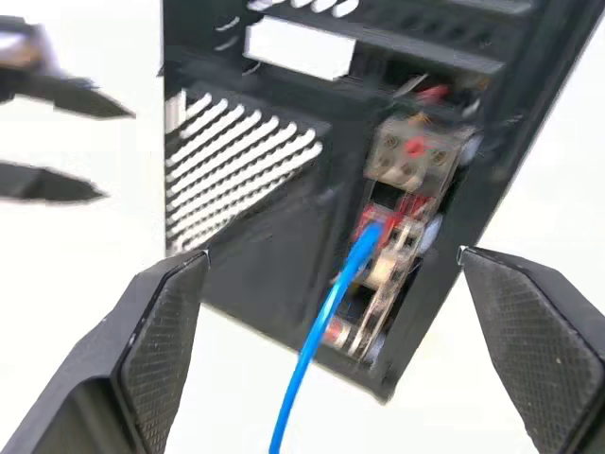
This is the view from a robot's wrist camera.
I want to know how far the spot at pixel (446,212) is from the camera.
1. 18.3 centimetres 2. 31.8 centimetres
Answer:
1
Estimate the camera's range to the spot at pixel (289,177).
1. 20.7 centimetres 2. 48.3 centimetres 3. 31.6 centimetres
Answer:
1
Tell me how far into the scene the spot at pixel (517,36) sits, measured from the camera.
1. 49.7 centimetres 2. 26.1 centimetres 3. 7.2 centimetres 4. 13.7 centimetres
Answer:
4
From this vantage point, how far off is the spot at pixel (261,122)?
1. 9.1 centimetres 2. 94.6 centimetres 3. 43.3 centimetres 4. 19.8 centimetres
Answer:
4
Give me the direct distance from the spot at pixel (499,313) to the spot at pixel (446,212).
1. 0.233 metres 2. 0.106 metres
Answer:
2
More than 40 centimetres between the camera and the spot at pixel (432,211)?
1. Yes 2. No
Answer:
2
